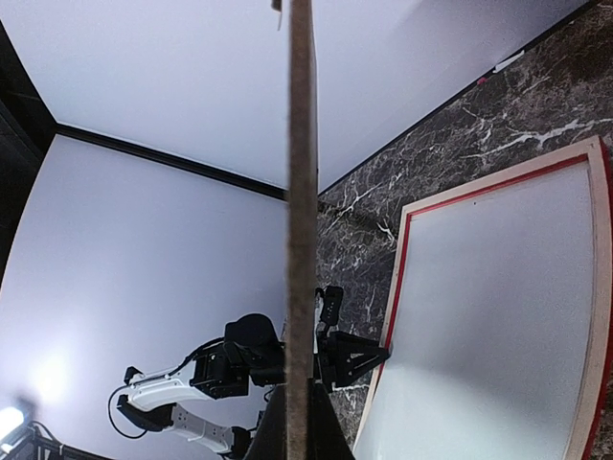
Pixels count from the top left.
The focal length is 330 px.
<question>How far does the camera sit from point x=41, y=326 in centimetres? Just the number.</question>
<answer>76.5</answer>
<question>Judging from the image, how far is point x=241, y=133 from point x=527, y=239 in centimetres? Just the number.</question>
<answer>68.6</answer>
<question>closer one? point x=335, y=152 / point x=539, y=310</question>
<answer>point x=539, y=310</answer>
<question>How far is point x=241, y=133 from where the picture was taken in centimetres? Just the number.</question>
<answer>79.8</answer>
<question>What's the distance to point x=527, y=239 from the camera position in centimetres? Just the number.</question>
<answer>29.0</answer>
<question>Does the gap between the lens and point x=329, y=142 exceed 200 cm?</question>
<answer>no</answer>
